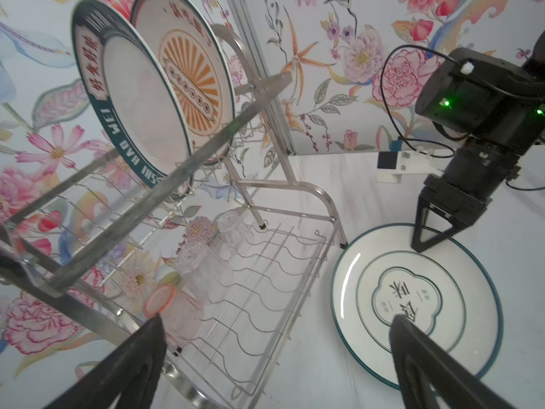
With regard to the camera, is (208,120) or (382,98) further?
(382,98)

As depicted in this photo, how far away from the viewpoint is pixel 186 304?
15.77 inches

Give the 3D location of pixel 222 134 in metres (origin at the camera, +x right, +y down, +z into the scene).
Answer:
(-0.046, -0.060, 0.212)

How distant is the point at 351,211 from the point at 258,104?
373 millimetres

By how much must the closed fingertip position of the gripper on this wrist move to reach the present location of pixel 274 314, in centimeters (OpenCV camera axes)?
(0.2, 14.2, 33.6)

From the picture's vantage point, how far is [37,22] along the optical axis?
1.303 feet

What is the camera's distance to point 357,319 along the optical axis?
338 mm

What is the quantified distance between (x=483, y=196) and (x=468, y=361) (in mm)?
179

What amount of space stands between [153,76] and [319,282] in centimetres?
39.5

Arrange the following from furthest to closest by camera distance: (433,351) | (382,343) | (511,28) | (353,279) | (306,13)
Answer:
(306,13), (511,28), (353,279), (382,343), (433,351)

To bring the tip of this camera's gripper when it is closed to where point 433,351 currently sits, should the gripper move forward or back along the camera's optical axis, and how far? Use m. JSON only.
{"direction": "back", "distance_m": 0.023}

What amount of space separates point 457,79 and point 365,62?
0.443 meters

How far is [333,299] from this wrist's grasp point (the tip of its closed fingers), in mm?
286

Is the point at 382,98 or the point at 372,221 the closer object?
the point at 372,221

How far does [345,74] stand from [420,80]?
193 mm

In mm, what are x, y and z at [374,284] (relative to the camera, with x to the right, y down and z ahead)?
(156, 113, 351)

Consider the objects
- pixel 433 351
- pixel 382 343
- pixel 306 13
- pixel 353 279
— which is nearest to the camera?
pixel 433 351

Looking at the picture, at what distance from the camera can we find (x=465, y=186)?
0.896 ft

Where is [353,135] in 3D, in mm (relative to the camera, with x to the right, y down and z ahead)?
(271, -217, 758)

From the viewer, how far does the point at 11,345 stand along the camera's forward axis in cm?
41.1

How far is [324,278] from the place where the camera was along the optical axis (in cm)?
44.3

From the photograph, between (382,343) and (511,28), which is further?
(511,28)

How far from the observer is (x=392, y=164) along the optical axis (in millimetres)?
337

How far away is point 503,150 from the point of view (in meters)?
0.251

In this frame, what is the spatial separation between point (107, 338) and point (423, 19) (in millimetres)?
747

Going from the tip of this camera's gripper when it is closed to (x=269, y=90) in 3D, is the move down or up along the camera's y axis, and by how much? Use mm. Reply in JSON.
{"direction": "up", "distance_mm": 169}

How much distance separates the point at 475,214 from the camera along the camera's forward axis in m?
0.260
